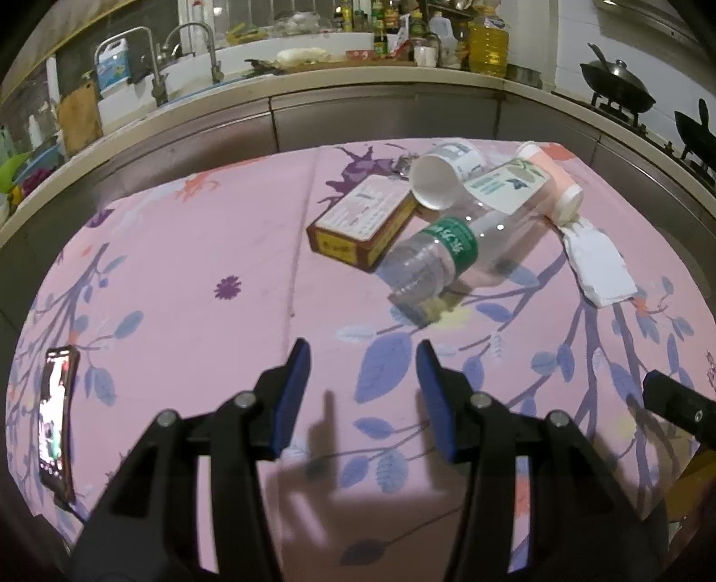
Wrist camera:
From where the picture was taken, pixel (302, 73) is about 45.0 cm away.
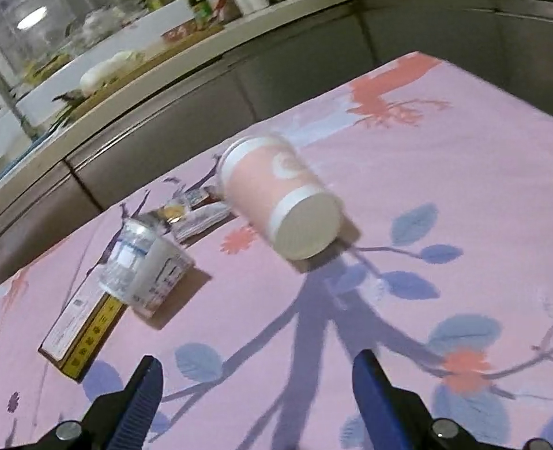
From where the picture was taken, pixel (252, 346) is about 21.2 cm away.
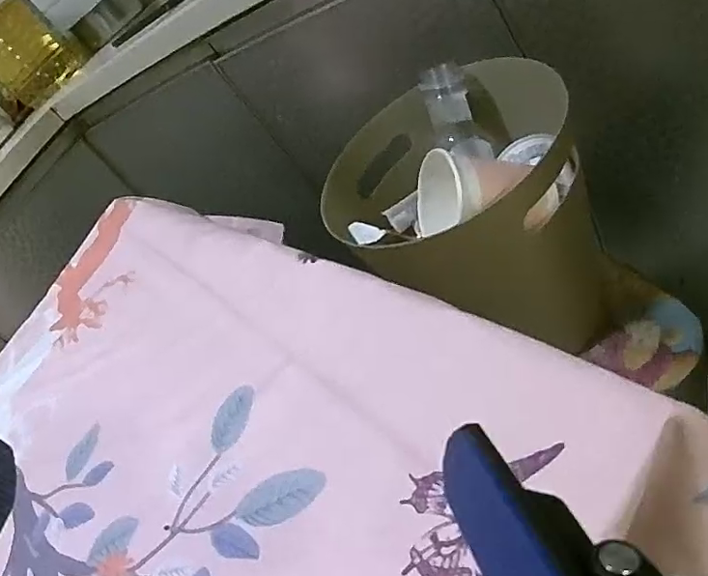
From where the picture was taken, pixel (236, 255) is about 41.0 cm away.
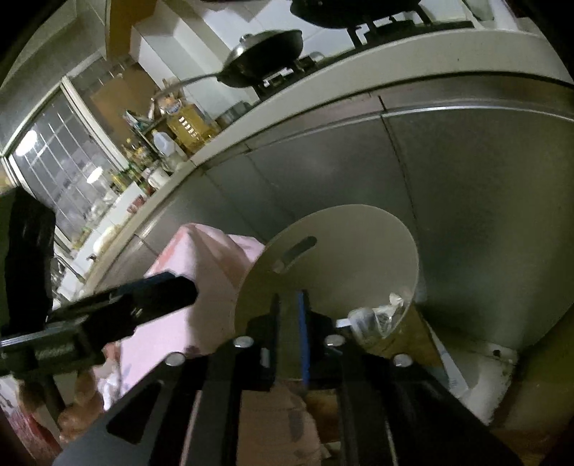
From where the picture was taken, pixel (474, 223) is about 22.9 cm away.
